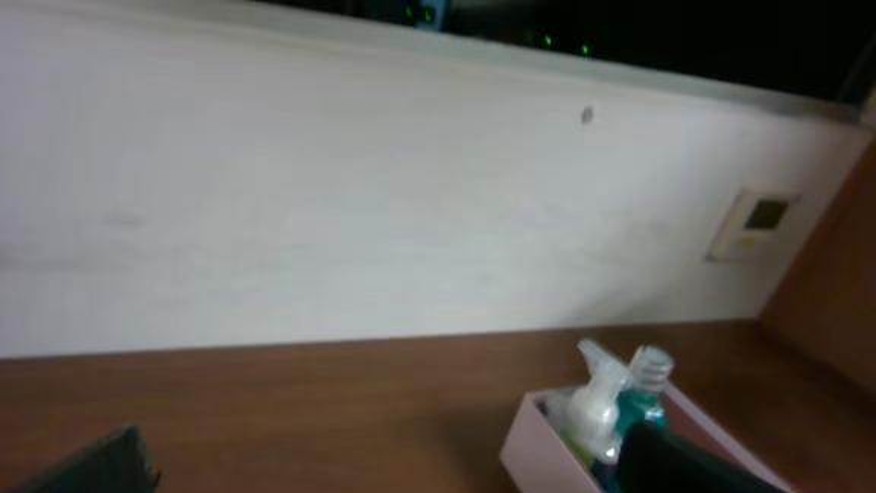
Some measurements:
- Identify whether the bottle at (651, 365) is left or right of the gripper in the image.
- Right.
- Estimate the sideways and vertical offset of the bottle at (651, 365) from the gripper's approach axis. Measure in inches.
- 9.2 inches to the right / 7.6 inches down.
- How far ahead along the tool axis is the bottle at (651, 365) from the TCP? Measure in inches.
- 11.4 inches.
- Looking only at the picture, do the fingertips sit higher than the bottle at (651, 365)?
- No.
